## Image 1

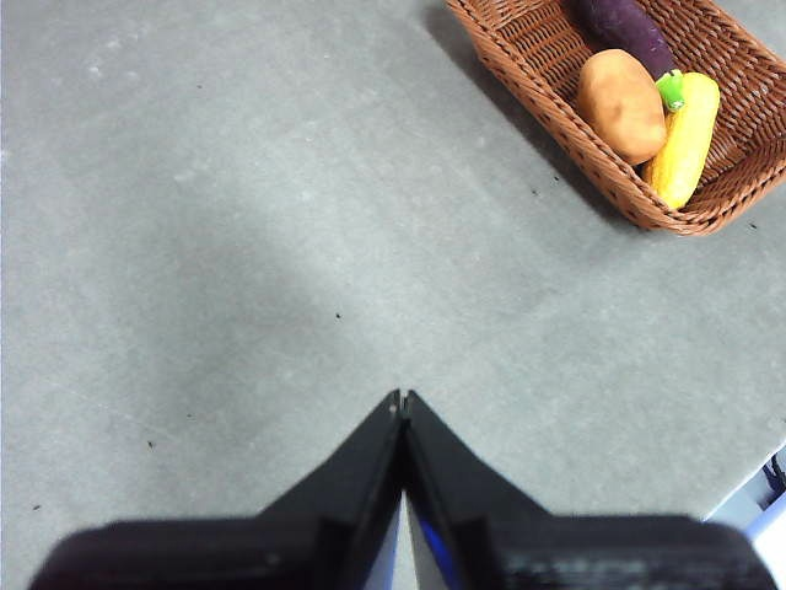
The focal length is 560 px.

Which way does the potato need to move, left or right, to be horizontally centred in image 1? left
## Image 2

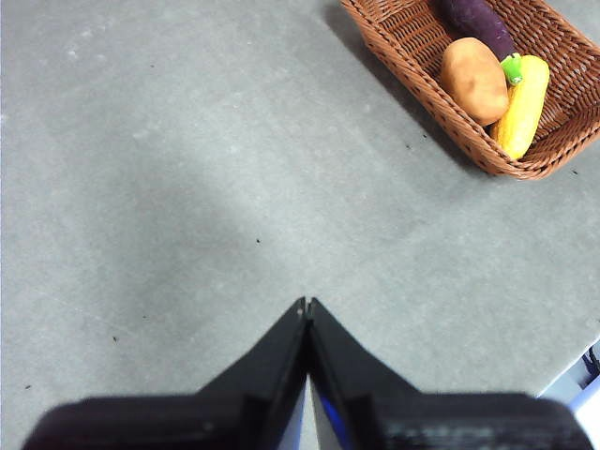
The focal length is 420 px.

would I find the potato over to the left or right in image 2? right
